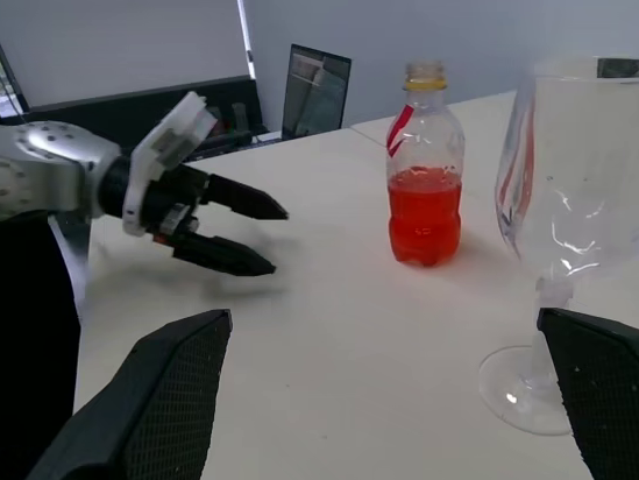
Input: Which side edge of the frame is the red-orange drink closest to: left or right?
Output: Right
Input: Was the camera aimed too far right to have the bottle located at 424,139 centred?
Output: No
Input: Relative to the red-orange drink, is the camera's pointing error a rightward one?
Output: No
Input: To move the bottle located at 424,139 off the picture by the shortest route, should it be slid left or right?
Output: Right
